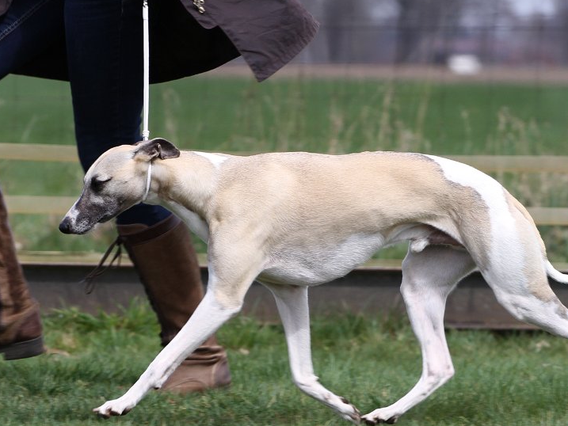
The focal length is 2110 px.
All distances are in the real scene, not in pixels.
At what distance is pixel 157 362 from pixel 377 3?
1370 centimetres

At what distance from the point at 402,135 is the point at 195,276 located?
18.4 feet

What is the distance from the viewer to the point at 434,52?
2402 cm

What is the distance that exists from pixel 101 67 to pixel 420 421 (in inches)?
67.5

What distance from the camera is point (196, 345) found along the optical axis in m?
7.07

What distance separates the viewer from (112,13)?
7.36 meters

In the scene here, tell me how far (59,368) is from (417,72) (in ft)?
55.3

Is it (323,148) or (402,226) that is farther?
(323,148)

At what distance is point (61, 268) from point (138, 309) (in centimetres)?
48

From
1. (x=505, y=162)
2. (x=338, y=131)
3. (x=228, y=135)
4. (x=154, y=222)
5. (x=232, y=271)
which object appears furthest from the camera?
(x=228, y=135)

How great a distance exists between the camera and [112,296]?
1113cm

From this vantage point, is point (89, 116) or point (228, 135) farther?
point (228, 135)

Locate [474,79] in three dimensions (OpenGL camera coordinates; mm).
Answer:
(2988, 2089, -33088)

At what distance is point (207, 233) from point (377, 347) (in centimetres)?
340

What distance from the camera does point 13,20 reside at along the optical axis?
24.8ft

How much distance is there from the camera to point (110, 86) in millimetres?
7654

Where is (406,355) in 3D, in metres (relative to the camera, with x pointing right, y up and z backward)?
(0.60, -0.70, -10.28)

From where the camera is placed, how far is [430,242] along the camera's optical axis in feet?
24.0

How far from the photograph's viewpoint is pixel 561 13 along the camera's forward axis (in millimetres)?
17160

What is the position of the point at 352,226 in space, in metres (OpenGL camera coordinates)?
(0.23, -0.05, -7.13)

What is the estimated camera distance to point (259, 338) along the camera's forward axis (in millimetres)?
10620

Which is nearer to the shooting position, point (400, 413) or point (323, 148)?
point (400, 413)

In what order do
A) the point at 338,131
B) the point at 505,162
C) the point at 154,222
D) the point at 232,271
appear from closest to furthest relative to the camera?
the point at 232,271 < the point at 154,222 < the point at 505,162 < the point at 338,131
